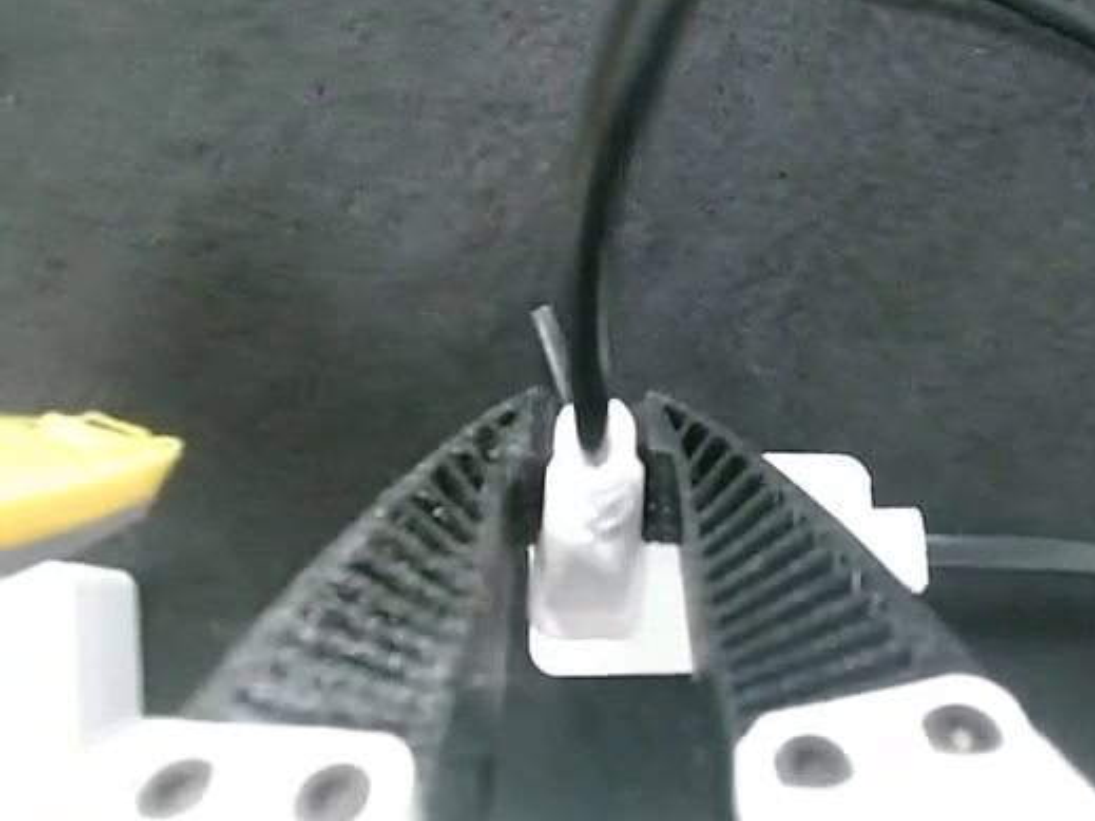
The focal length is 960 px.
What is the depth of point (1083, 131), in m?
0.174
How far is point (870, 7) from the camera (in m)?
0.183
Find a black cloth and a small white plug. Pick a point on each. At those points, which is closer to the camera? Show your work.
Black cloth: pixel (935, 245), depth ~ 16.9 cm
Small white plug: pixel (587, 547), depth ~ 11.9 cm
Depths: 11.9 < 16.9
Answer: small white plug
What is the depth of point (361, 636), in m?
0.087
